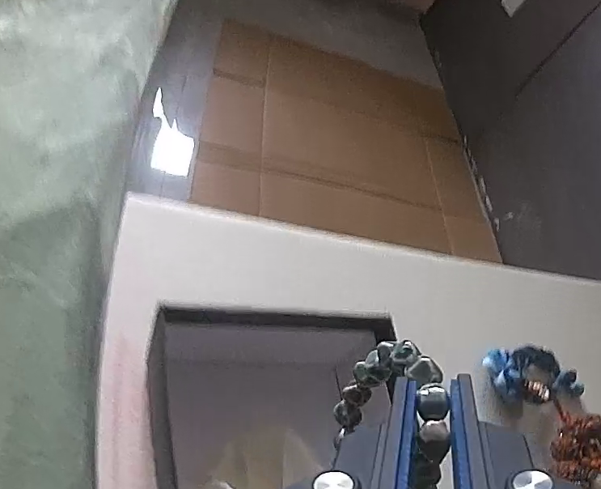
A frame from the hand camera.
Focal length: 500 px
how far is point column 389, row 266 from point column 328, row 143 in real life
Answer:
Approximately 80.1 centimetres.
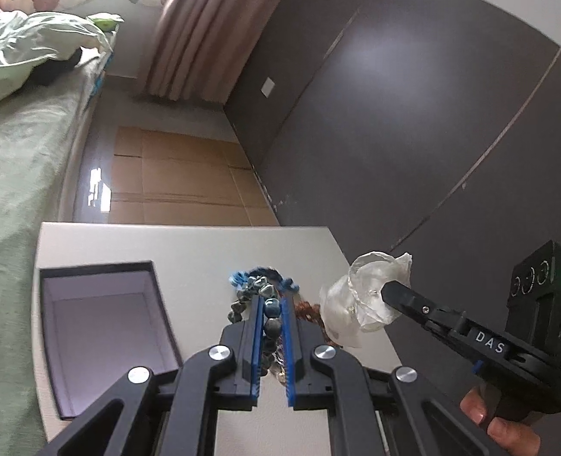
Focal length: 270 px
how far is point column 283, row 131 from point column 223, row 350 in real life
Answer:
Approximately 117.5 centimetres.
